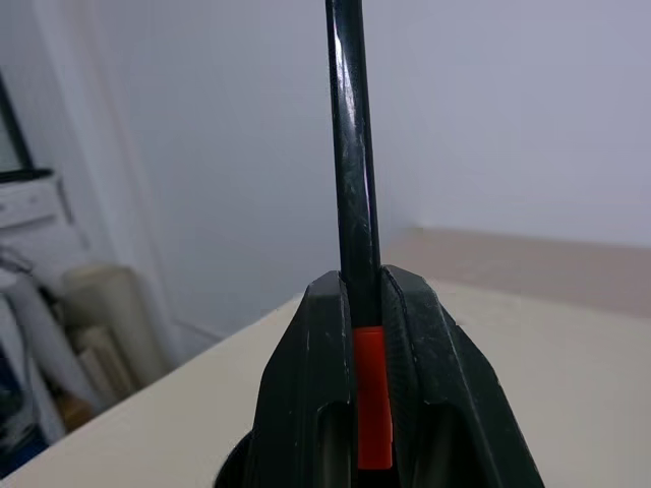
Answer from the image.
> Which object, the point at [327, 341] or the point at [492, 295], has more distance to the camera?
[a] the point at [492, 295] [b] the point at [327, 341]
[a] the point at [492, 295]
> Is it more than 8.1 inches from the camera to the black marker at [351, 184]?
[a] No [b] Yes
[a] No
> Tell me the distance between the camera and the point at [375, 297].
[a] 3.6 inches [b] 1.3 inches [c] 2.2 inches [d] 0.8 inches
[a] 3.6 inches
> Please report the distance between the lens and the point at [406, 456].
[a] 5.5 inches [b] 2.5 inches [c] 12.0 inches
[b] 2.5 inches
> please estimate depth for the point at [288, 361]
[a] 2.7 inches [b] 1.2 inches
[a] 2.7 inches
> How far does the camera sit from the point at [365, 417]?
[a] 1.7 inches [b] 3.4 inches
[b] 3.4 inches
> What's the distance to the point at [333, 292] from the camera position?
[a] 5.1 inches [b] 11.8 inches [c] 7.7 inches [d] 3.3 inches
[d] 3.3 inches
